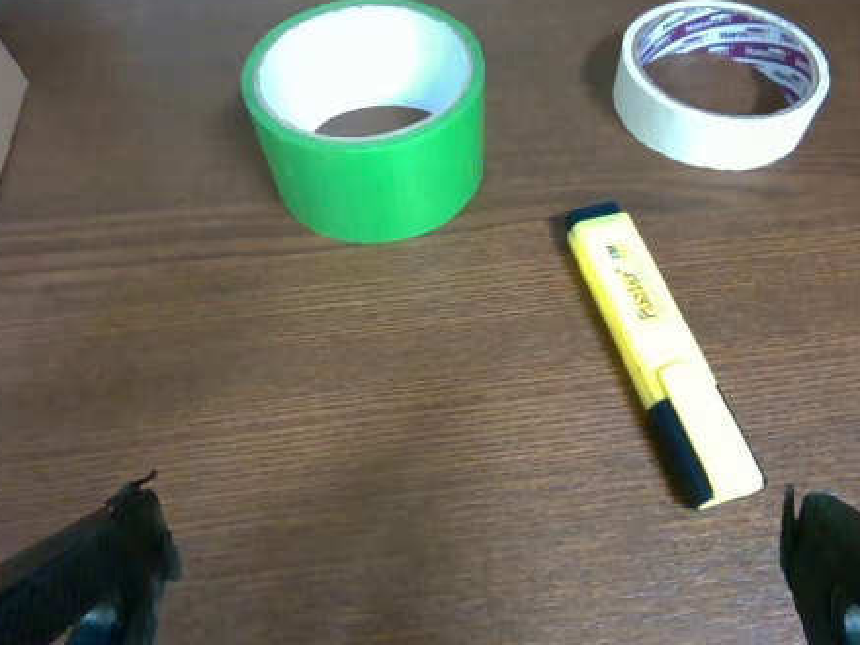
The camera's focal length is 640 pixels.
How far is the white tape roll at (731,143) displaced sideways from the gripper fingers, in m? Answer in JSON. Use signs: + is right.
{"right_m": 0.103}
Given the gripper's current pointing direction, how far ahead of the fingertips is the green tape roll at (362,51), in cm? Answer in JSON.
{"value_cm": 21.8}
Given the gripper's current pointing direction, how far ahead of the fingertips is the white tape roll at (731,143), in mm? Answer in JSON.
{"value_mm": 193}
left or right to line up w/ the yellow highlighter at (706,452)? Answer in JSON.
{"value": "right"}
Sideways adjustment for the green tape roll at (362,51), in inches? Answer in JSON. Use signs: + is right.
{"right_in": -2.1}
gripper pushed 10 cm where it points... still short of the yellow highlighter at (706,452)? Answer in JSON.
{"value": false}
